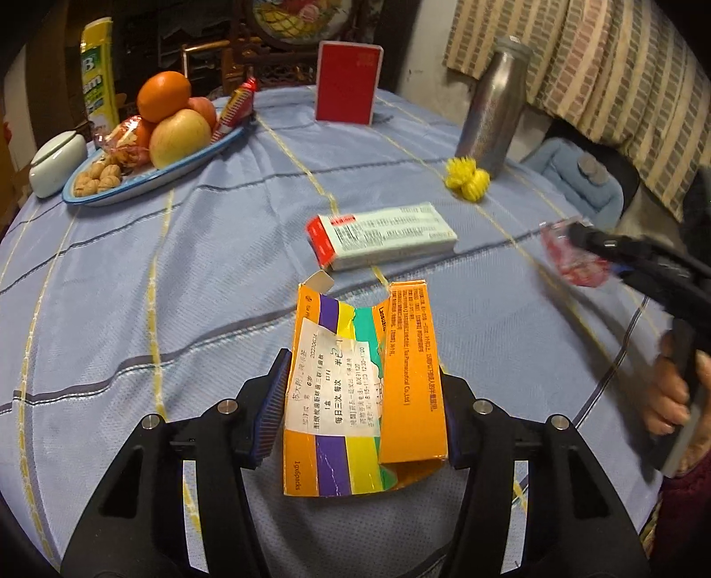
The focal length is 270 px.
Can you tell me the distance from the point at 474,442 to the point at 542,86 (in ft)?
3.865

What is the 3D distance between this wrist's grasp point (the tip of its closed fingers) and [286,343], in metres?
0.042

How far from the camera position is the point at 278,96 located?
0.479 m

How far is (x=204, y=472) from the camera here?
0.046 meters

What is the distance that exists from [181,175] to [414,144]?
1.066 ft

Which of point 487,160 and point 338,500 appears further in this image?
point 487,160

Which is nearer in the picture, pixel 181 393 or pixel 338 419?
pixel 338 419

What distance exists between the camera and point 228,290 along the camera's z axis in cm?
16.3

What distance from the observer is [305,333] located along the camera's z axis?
0.122 m

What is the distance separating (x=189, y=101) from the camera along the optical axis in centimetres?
24.8

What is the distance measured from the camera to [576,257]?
158mm

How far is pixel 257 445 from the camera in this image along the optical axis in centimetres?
6.2

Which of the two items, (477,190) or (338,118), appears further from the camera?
(338,118)

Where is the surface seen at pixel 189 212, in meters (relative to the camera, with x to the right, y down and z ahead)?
(-0.144, -0.062, 0.199)

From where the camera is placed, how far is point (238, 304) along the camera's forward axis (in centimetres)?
15.8

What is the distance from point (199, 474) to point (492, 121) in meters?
0.402

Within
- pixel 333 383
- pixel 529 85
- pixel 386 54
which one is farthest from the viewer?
pixel 386 54

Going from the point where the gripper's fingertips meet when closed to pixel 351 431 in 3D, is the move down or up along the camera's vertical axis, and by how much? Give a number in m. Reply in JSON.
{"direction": "down", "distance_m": 0.020}

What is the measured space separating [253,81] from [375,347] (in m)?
0.422

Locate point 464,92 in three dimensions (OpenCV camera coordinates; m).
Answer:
(0.558, -0.996, 1.081)

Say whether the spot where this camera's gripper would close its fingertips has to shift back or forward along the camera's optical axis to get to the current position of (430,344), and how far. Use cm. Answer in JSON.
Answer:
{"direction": "back", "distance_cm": 2.7}

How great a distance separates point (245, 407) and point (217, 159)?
29.8 cm

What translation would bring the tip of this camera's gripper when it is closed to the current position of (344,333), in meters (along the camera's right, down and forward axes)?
(-0.006, -0.011, 0.002)

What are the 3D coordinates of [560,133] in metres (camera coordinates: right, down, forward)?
(0.782, -0.581, 0.711)

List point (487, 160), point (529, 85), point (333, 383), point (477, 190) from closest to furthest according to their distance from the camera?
point (333, 383), point (477, 190), point (487, 160), point (529, 85)

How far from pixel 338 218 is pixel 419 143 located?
0.908 ft

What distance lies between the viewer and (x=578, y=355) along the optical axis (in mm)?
163
